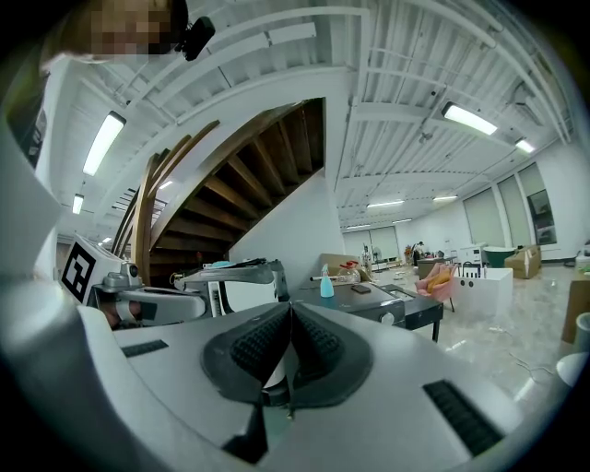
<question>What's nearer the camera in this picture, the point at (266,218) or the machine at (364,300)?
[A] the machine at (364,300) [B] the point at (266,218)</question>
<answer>[A] the machine at (364,300)</answer>
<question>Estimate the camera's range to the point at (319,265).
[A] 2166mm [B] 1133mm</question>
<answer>[A] 2166mm</answer>
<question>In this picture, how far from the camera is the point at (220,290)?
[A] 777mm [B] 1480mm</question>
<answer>[A] 777mm</answer>
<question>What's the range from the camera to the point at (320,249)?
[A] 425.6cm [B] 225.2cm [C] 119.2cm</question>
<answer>[B] 225.2cm</answer>
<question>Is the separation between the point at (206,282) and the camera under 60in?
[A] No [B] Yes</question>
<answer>[B] Yes</answer>
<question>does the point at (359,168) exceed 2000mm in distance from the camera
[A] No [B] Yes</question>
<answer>[B] Yes</answer>
